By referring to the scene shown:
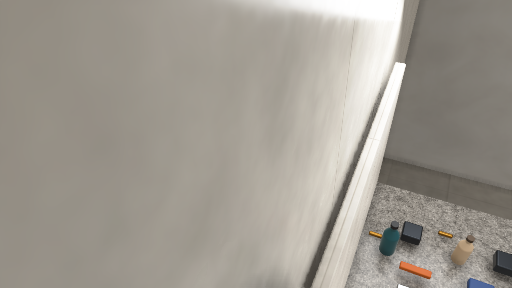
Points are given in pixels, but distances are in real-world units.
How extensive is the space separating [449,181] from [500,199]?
0.37m

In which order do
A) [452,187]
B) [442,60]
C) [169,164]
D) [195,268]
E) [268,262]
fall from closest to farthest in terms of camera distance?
1. [169,164]
2. [195,268]
3. [268,262]
4. [442,60]
5. [452,187]

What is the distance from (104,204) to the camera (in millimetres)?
168

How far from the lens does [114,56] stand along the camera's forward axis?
151 millimetres

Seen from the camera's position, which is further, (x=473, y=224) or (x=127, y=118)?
(x=473, y=224)

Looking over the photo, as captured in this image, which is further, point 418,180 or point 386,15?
point 418,180

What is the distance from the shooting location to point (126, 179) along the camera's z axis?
7.01 inches

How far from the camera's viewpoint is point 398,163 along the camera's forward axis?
3132 millimetres

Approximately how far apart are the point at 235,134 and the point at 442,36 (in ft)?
8.09

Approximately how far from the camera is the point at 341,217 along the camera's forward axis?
2.991 feet

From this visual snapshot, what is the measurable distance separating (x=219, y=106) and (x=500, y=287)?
5.472ft

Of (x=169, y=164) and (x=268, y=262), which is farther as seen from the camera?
(x=268, y=262)

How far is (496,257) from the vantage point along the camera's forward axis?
1.46m

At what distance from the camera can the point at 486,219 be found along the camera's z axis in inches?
65.55

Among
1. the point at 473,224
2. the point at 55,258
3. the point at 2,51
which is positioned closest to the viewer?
the point at 2,51

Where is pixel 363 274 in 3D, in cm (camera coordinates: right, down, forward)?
(45.1, 54.8, 152.1)

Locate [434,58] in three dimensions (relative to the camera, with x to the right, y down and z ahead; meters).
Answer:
(1.199, -0.574, 2.434)

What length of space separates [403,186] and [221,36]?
9.897ft

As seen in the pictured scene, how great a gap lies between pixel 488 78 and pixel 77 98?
2764 mm

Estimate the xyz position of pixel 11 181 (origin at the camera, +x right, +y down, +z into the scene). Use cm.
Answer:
(-8.4, 1.3, 12.4)

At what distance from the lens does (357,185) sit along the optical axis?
38.60 inches

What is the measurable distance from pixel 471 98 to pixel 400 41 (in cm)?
119.9

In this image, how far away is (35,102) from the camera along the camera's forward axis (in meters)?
0.12
